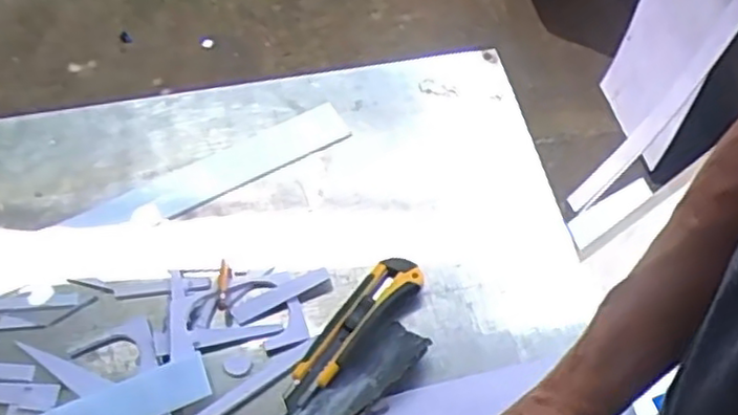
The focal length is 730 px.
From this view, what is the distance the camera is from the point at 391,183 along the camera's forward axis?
2.330 feet

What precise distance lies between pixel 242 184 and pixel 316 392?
0.24 metres

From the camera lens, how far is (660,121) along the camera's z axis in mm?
1485

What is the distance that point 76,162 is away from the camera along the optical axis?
73.7 cm

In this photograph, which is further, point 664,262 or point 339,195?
point 339,195

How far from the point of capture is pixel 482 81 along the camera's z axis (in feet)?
2.56

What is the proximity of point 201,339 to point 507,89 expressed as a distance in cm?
40.2

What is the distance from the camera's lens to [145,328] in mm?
612

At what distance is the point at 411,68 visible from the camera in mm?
791

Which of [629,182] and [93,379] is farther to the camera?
[629,182]

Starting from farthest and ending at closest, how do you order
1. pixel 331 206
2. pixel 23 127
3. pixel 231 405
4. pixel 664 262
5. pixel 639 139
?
pixel 639 139
pixel 23 127
pixel 331 206
pixel 231 405
pixel 664 262

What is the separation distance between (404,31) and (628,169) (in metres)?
0.80

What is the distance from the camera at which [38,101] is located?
204.0 centimetres

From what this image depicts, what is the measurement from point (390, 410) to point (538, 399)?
0.17 metres

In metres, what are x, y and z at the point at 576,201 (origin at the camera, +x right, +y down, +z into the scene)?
(0.457, -0.013, 1.603)

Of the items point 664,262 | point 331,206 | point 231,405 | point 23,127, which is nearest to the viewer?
point 664,262

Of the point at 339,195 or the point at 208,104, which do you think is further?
the point at 208,104

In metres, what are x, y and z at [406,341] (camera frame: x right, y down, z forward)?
(0.030, 0.109, 0.589)

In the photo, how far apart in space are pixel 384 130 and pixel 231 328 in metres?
0.26

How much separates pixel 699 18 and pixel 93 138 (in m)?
1.35

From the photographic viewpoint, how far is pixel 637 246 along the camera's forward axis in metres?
1.37

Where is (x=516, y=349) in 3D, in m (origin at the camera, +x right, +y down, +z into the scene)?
(0.119, 0.115, 0.586)

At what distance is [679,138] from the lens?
5.015 ft
